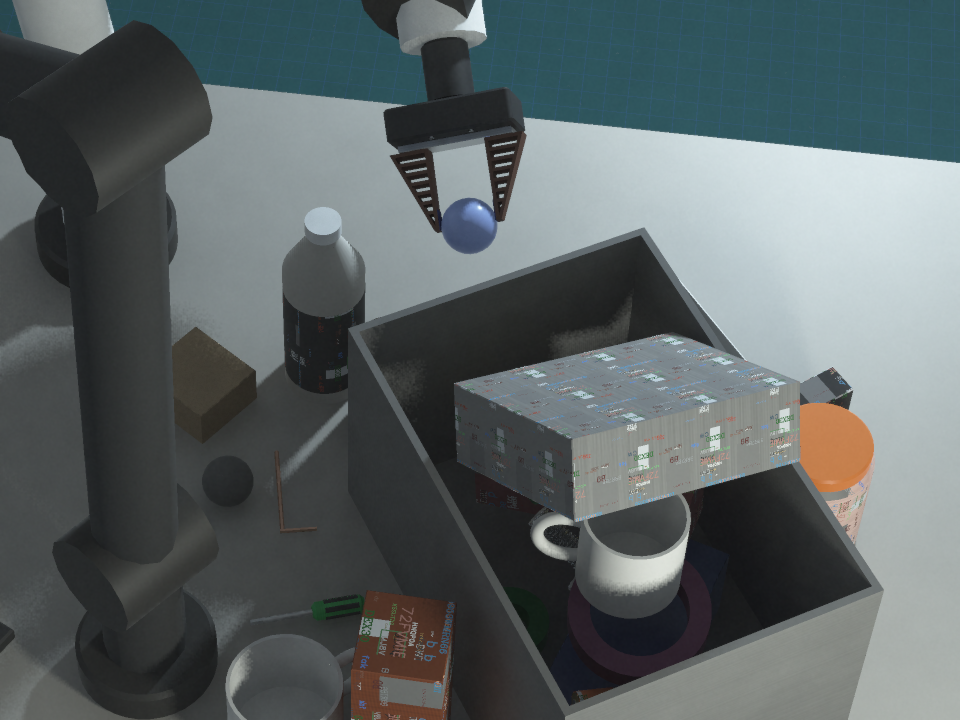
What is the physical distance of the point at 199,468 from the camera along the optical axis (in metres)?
2.305

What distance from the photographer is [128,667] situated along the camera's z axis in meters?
2.137

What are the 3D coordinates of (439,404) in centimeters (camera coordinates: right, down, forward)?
(-3.3, 3.7, 224.7)

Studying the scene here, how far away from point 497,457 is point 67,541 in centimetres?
32.4

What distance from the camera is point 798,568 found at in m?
2.113

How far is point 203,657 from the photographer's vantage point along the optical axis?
215.1 cm

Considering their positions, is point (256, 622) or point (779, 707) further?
point (256, 622)

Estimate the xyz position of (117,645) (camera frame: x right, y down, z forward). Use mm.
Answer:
(-281, 221, 2117)

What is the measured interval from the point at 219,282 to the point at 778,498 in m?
0.592

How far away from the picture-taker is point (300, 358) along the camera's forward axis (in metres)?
2.310

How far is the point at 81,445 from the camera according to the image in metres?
2.315

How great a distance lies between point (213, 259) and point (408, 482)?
16.92 inches

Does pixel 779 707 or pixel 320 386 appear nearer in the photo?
pixel 779 707

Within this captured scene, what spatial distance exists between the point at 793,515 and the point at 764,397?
0.122m

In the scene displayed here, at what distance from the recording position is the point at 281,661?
84.38 inches

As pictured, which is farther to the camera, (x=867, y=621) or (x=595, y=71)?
(x=595, y=71)

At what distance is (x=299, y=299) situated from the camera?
7.375 feet
